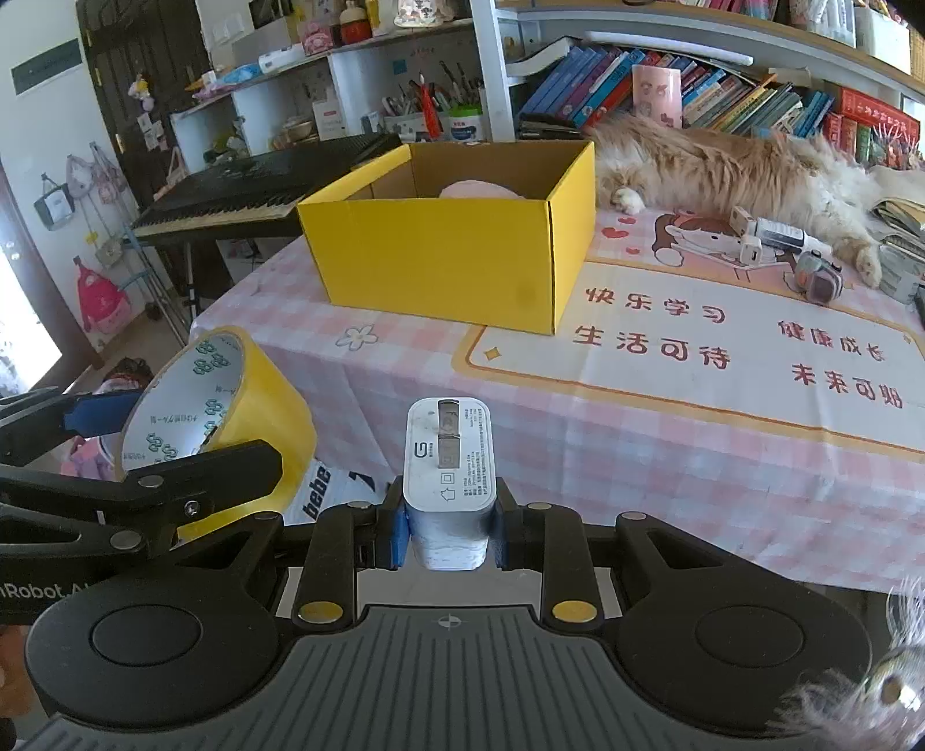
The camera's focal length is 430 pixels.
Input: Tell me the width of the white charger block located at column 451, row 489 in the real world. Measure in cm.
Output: 2.4 centimeters.
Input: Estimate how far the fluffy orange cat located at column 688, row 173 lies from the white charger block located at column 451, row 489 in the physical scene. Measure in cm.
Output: 56.4 centimeters.
